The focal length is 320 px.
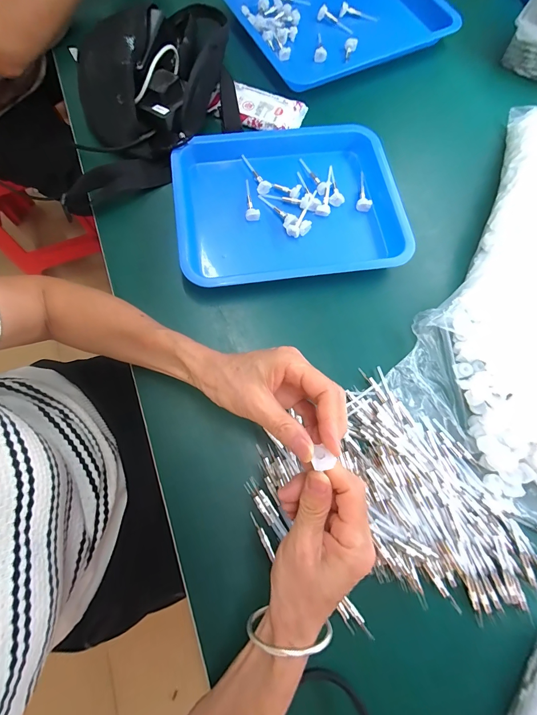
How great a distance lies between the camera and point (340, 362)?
383mm

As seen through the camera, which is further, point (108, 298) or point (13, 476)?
point (108, 298)

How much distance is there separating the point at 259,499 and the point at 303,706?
0.723ft

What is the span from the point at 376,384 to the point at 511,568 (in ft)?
0.664

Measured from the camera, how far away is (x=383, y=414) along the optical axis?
1.188ft

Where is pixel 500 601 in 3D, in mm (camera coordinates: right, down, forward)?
(210, 221, 345)

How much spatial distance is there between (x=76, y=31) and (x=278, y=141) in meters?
0.407

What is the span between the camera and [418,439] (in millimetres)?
365

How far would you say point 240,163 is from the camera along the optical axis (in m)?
0.432

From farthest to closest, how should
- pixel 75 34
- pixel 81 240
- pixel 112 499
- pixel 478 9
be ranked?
pixel 81 240
pixel 478 9
pixel 75 34
pixel 112 499

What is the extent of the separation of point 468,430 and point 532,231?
254 mm

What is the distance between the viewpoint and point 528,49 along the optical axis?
496 mm

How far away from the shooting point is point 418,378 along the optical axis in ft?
1.259

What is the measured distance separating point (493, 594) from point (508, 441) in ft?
0.462

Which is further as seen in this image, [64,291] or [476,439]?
[476,439]

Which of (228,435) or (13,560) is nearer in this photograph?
(13,560)

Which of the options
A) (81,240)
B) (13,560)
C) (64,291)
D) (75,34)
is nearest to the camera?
(13,560)

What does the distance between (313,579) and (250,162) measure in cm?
47.7

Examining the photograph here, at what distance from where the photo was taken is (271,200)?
1.362 ft

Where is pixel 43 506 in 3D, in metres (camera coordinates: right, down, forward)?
(-0.199, 0.128, 0.280)

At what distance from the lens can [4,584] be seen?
0.238 metres

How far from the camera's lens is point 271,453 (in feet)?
1.136

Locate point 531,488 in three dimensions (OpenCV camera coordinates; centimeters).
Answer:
(27.0, 13.2, 38.1)
